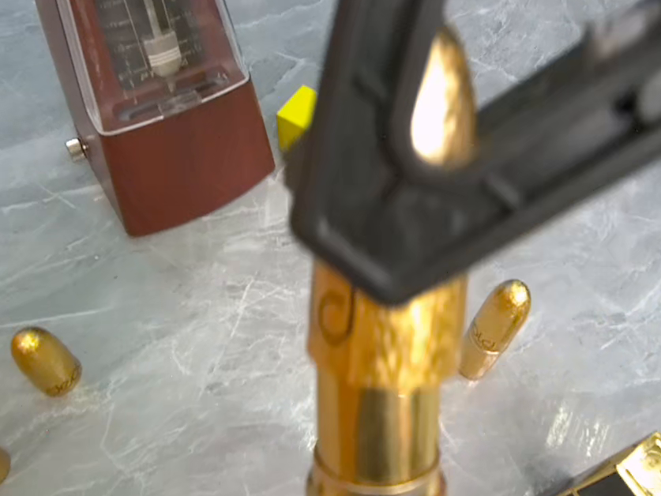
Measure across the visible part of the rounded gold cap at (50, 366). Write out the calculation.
True size ≈ 3.6 cm
Edges: (17, 332), (72, 388)
Size in the image = √((72 - 17)² + (388 - 332)²) = 78 px
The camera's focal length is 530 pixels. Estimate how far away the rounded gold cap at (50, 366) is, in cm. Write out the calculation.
Depth = focal length · true size / size in the image = 530 · 3.6 / 78 = 24.5 cm
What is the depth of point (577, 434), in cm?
26.4
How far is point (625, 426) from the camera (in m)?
0.27
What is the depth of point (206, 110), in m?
0.27
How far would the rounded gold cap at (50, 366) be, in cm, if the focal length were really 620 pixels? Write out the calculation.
Depth = focal length · true size / size in the image = 620 · 3.6 / 78 = 28.6 cm
